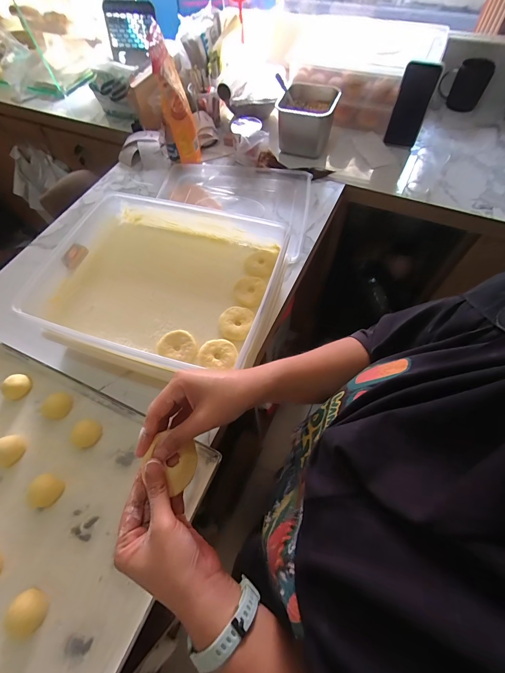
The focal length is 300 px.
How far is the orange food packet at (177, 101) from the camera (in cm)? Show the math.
Edge pixels: (150, 26), (196, 163)
True size: about 34.8 cm
Apparent size = sqrt((196 - 150)^2 + (163 - 26)^2) = 145 px
Distance = focal length * true size / apparent size = 300 * 34.8 / 145 = 72.0 cm
